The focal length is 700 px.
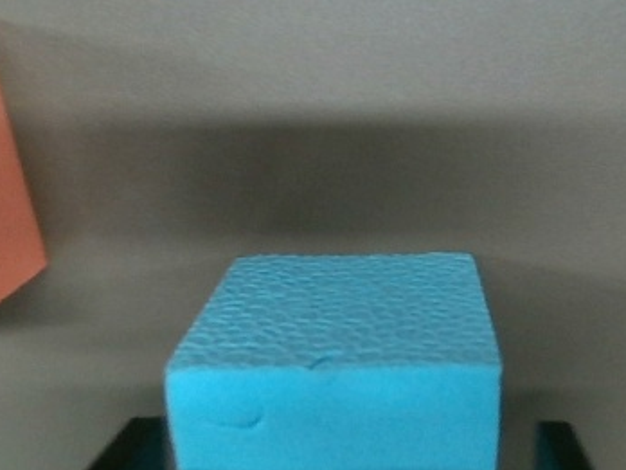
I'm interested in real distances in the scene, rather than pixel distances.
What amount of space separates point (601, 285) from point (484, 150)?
4.6cm

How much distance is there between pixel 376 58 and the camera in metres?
0.159

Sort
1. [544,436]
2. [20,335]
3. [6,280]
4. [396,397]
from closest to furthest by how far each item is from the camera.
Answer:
[396,397] < [544,436] < [6,280] < [20,335]

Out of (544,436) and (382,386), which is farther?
(544,436)

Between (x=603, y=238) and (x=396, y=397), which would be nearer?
(x=396, y=397)

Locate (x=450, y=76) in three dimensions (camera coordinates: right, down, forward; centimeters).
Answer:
(3.2, -3.7, 15.8)

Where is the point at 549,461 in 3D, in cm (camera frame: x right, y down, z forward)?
(4.7, 4.5, 13.6)

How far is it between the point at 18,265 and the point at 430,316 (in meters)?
0.097

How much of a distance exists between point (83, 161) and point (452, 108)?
0.089 m

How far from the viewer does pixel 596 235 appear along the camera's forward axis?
166mm

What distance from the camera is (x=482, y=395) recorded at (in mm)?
116

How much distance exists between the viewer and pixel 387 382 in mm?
118

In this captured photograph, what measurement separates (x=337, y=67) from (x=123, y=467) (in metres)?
0.094

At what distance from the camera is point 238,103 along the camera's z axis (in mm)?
165

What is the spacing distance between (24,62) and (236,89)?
0.162 feet

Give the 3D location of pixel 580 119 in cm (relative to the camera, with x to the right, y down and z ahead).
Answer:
(6.3, -2.7, 15.8)

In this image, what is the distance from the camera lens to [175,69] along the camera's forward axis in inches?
6.47

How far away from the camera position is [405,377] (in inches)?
4.64

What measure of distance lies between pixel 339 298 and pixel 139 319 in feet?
0.200

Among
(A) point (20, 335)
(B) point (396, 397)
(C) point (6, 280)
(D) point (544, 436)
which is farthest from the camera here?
(A) point (20, 335)

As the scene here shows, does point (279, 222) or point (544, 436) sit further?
point (279, 222)

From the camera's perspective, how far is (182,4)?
0.160m

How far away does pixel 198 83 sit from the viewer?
0.165m
